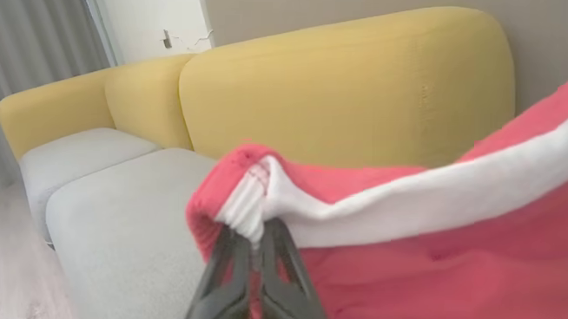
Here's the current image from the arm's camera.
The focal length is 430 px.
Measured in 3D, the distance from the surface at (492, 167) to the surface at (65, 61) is three hundred seventy-eight centimetres.
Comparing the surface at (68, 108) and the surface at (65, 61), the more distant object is the surface at (65, 61).
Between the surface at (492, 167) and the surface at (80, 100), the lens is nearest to the surface at (492, 167).
